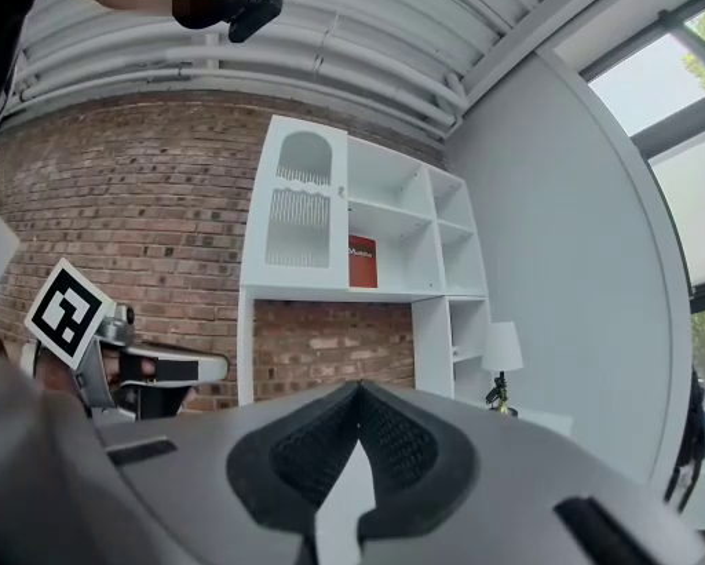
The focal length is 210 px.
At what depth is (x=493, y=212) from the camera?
44.78 inches

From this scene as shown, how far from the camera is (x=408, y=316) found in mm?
1072

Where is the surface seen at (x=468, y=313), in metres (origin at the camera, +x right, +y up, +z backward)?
(0.590, -0.160, -0.964)

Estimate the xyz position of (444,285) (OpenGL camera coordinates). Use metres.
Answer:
(0.368, -0.015, -0.792)

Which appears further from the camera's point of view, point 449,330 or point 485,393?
point 485,393

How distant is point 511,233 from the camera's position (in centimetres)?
102.2

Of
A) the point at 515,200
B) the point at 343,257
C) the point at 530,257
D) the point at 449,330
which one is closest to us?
the point at 343,257

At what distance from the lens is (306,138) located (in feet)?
2.250

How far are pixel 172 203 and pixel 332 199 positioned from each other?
2.568 feet

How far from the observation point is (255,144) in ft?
3.187

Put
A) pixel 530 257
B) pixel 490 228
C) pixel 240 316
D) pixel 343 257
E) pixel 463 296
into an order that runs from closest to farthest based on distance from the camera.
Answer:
1. pixel 240 316
2. pixel 343 257
3. pixel 463 296
4. pixel 530 257
5. pixel 490 228

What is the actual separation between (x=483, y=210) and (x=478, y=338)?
2.831 feet

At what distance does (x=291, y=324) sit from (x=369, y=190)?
2.530 ft

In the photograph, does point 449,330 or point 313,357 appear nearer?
point 449,330

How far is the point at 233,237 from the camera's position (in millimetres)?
845

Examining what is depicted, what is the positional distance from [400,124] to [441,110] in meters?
0.383

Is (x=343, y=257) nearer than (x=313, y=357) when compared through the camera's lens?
Yes

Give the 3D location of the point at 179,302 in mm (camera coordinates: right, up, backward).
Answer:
(-706, -83, -713)

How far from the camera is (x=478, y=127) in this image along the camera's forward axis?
3.952 ft

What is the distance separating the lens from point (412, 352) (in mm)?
1039

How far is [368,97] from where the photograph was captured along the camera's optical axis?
119.4cm

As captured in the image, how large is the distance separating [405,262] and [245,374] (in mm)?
822

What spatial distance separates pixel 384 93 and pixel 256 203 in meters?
1.207
